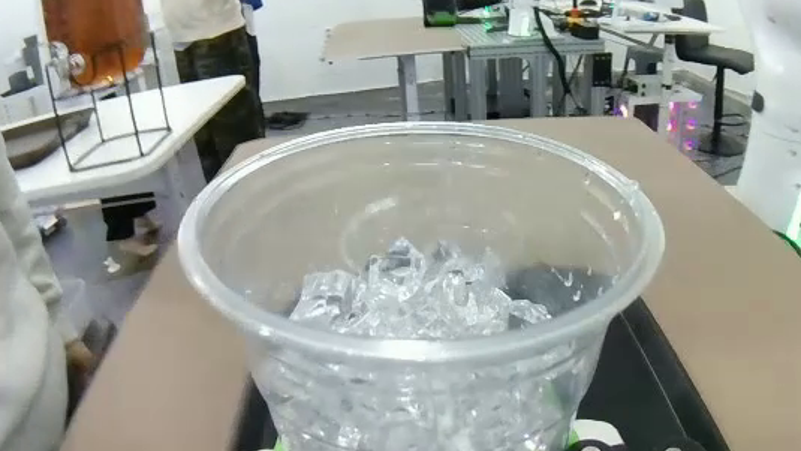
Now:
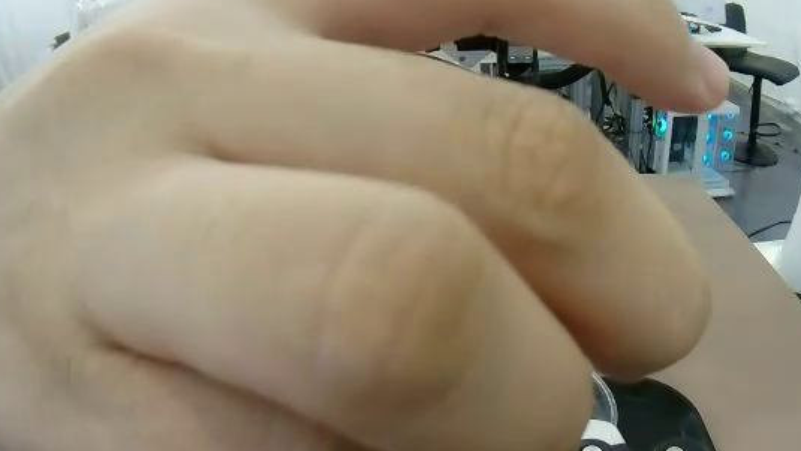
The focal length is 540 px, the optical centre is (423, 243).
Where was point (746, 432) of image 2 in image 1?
[698, 318]
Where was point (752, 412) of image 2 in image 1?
[704, 301]
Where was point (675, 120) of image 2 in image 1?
[637, 108]
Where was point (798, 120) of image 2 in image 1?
hidden
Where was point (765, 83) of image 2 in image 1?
[728, 73]
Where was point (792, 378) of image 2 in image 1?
[747, 274]
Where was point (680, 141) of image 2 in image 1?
hidden
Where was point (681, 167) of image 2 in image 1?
hidden
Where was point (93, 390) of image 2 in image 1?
out of view
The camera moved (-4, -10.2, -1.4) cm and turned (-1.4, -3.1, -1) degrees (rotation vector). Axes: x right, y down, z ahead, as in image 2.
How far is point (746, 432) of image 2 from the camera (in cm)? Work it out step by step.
Same point in image 1: (698, 318)
Lens distortion: too large to triangulate
Depth by eye ≈ 36.4 cm
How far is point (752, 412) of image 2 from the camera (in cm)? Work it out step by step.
Same point in image 1: (704, 301)
Lens distortion: too large to triangulate
Depth by eye ≈ 38.0 cm
